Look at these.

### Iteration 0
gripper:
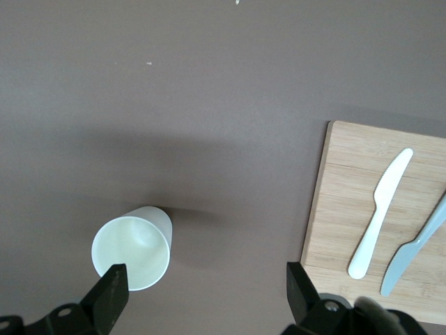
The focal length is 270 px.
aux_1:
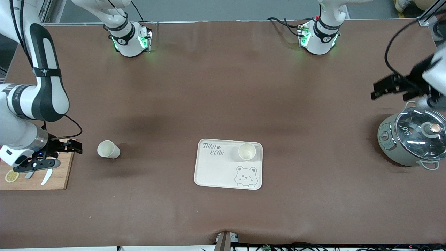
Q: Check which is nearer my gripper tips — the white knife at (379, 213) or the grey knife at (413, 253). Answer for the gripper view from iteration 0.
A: white knife

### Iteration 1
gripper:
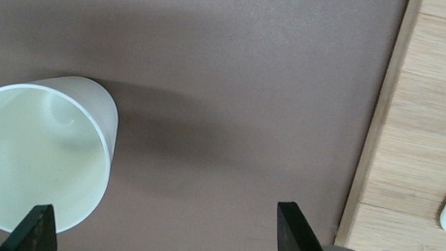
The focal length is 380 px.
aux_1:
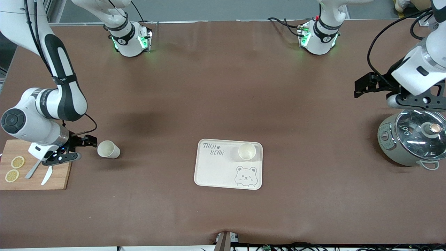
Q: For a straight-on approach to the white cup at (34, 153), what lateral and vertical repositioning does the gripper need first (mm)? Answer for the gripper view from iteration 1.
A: 85 left / 2 up
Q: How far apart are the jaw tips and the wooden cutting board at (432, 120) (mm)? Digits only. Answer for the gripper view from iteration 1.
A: 190
